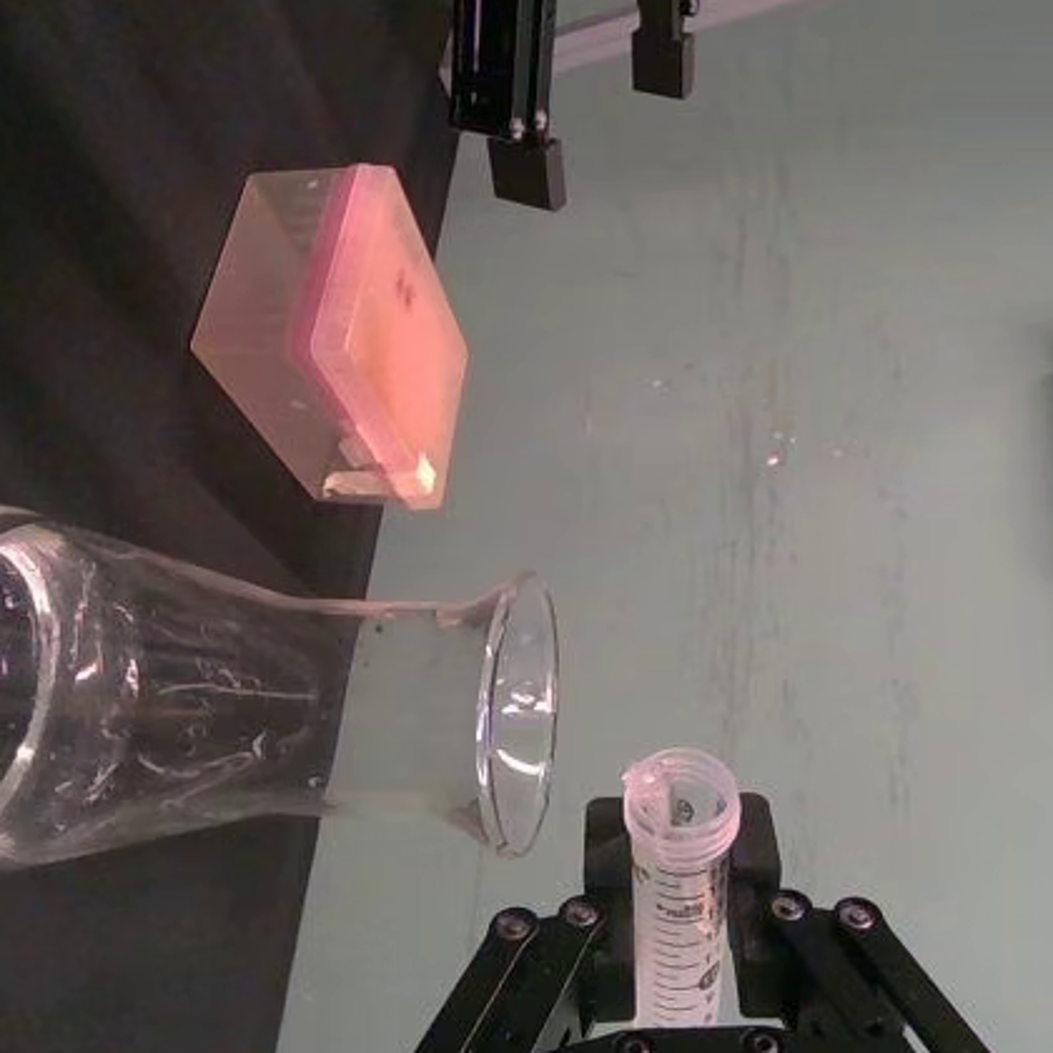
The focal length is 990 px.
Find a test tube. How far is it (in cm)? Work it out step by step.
Position in the image: (680, 878)
Endpoints: (633, 886), (728, 886)
Span in pixels = 728 - 633 = 95 px
True span: about 1.4 cm
Distance from the camera = focal length * true span / span in pixels = 990 * 1.4 / 95 = 14.6 cm
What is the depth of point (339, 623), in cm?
15.5
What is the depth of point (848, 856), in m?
0.705
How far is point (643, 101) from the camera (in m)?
1.036
